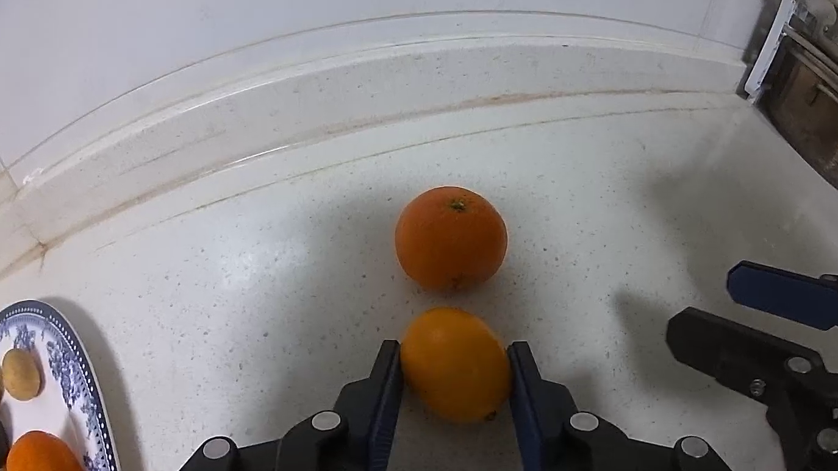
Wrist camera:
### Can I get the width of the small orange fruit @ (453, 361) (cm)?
3.6 cm.

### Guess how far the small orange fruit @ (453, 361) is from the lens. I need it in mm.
100 mm.

